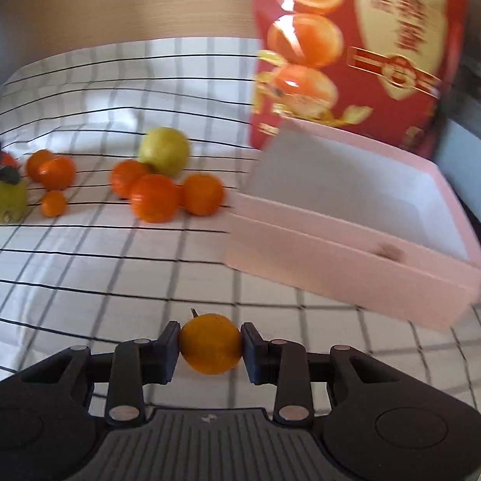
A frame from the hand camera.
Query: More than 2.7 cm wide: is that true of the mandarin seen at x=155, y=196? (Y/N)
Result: Y
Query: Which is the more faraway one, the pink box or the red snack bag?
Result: the red snack bag
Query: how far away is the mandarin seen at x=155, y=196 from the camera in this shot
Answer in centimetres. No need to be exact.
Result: That's 24 cm.
